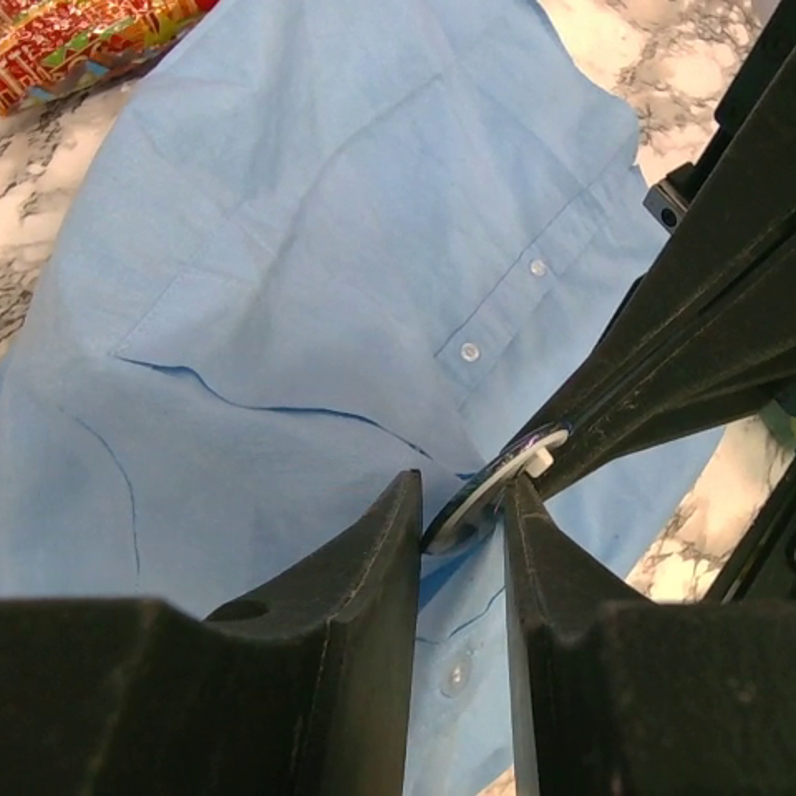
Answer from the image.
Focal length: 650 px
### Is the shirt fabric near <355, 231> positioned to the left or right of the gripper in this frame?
left

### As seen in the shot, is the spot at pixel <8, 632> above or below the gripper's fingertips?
below

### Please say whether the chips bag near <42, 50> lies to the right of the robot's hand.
nope

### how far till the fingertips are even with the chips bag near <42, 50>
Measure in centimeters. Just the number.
19.9

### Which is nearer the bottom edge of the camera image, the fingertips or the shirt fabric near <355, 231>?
the fingertips

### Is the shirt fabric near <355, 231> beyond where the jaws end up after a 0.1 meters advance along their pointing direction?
yep

